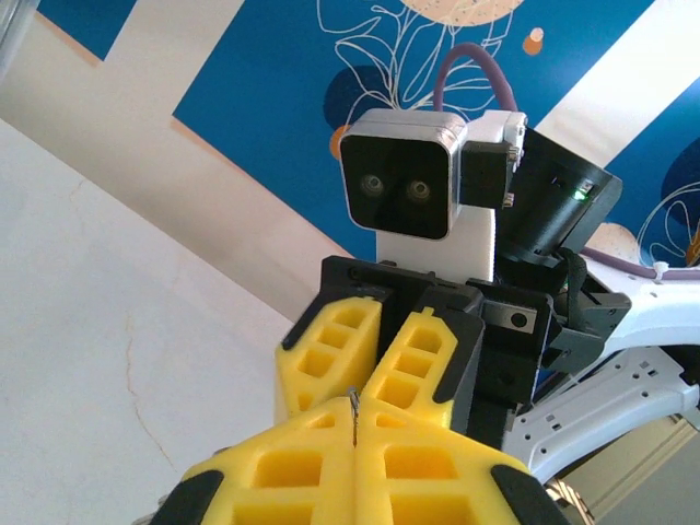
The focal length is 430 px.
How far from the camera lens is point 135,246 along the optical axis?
55.1cm

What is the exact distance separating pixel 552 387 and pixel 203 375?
36.6 centimetres

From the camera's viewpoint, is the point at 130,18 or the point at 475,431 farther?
the point at 130,18

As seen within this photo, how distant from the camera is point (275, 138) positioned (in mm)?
634

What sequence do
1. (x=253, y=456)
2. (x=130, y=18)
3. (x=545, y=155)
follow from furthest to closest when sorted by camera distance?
(x=130, y=18) > (x=545, y=155) > (x=253, y=456)

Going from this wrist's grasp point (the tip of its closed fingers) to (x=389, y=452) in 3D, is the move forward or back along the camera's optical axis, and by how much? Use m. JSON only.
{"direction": "back", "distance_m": 0.023}

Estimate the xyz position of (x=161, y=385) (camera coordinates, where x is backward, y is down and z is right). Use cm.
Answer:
(-41.8, 12.1, -18.5)

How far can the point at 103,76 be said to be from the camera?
0.602m

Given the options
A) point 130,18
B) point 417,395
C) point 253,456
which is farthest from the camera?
point 130,18

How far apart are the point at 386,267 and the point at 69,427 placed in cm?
30.4

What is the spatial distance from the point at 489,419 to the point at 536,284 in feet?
0.378

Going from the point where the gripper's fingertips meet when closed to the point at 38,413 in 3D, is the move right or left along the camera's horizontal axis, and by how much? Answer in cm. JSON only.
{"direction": "left", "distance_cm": 23.8}

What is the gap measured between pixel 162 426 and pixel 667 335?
1.414 ft

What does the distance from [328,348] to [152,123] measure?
607mm

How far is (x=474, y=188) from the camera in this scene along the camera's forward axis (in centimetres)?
15.2

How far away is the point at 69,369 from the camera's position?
36.6cm

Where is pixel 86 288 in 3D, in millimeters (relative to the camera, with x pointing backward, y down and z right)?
(-445, 27, -275)

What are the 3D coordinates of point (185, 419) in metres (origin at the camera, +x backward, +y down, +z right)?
(-0.407, 0.150, -0.157)

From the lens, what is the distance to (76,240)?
19.15 inches

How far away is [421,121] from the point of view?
0.149m

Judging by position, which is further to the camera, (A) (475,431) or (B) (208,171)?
(B) (208,171)

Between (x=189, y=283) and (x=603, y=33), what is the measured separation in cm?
65.2

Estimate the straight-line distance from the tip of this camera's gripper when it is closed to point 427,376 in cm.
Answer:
3.8

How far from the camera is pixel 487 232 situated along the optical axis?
16.5 centimetres

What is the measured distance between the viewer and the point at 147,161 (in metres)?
0.646

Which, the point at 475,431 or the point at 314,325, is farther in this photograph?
the point at 475,431

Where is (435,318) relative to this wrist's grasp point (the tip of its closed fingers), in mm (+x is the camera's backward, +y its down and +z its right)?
(-53, -16, 27)
